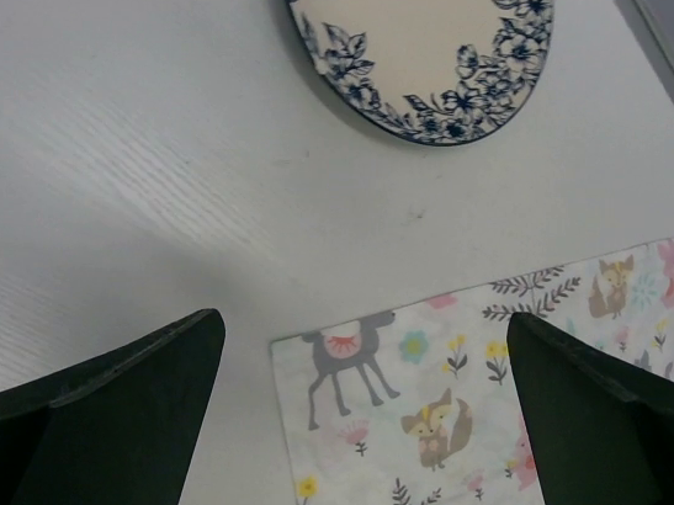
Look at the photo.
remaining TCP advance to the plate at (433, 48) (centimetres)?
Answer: 25.0 cm
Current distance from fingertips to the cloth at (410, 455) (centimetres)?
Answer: 25.9 cm
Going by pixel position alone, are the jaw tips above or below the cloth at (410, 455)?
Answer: Above
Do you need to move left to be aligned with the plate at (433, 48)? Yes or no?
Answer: No
